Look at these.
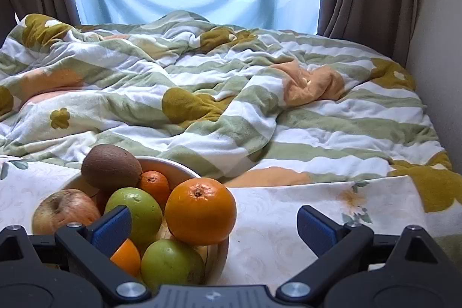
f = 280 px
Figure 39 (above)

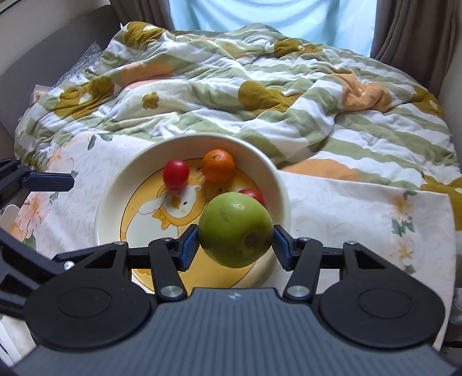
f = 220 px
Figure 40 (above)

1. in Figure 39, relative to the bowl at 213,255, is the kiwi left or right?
Left.
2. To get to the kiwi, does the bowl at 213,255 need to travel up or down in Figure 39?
Up.
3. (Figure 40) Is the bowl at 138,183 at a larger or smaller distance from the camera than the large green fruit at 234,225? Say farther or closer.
Farther.
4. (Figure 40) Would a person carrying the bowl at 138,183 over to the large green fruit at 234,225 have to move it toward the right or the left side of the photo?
Right.
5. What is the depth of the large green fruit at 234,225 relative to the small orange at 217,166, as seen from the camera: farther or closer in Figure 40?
Closer.
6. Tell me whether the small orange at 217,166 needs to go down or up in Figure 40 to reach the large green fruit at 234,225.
Down.
